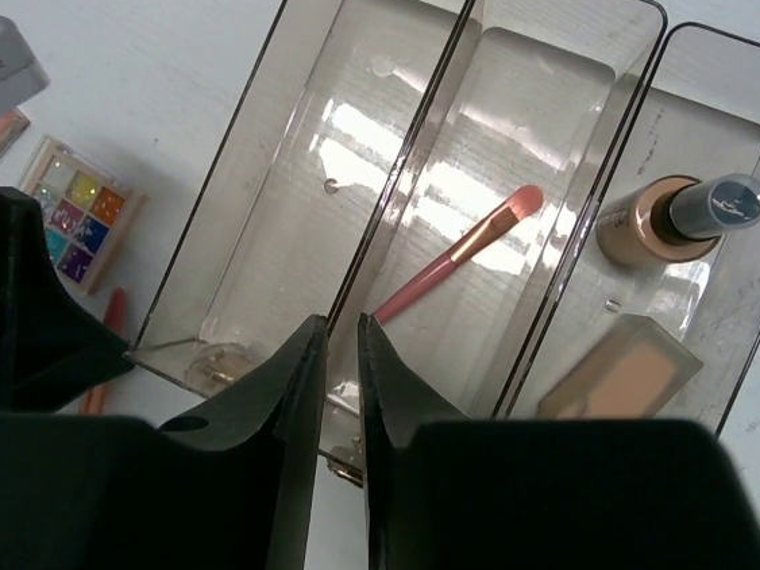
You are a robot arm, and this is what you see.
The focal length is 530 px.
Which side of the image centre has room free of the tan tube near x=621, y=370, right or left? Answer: Left
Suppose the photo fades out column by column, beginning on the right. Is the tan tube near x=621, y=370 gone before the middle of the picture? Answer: Yes
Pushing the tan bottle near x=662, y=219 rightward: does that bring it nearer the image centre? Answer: No
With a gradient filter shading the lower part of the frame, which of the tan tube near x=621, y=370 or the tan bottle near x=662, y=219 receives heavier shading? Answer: The tan tube
